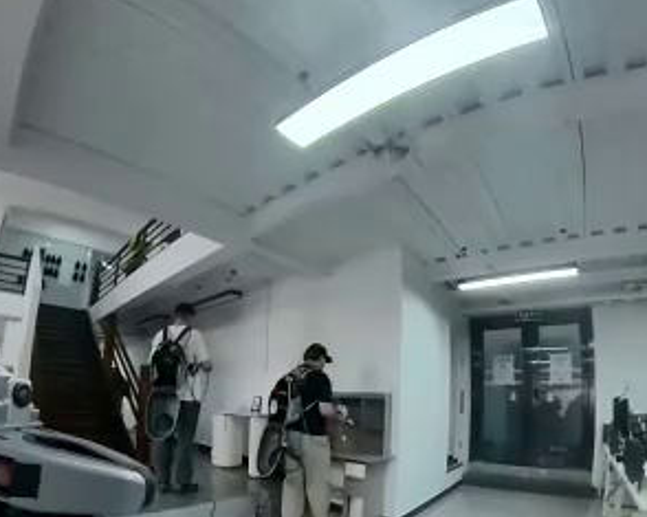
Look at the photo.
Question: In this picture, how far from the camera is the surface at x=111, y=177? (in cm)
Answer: Around 233.3 centimetres

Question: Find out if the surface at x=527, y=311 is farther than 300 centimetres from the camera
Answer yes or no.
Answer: Yes

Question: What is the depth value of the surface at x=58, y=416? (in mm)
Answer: Around 3456 millimetres

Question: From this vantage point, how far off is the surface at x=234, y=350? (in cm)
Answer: Around 463.9 centimetres

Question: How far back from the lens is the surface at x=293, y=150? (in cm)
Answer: Around 243.4 centimetres

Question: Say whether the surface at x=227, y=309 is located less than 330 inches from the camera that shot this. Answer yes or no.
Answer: Yes

